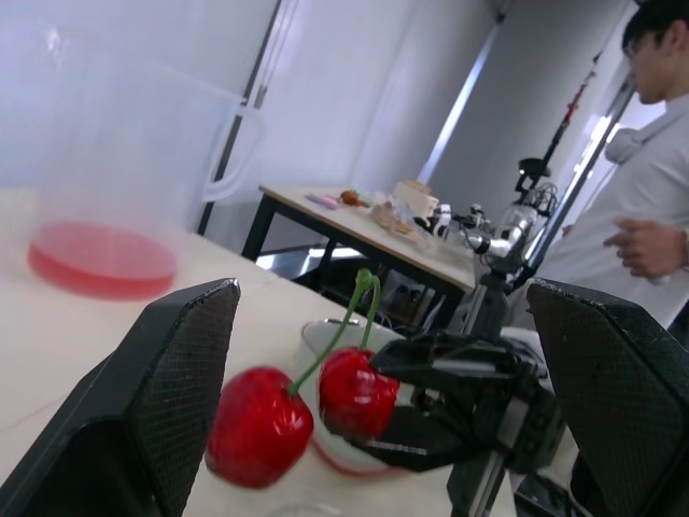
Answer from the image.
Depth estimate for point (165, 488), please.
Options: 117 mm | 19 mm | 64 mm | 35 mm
64 mm
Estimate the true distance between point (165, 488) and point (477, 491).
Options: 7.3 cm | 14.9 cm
14.9 cm
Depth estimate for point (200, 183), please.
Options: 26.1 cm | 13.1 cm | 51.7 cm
51.7 cm
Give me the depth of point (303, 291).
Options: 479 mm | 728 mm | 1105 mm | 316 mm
728 mm
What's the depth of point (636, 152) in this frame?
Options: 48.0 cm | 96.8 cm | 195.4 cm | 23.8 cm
96.8 cm
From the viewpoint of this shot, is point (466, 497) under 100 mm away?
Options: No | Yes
No
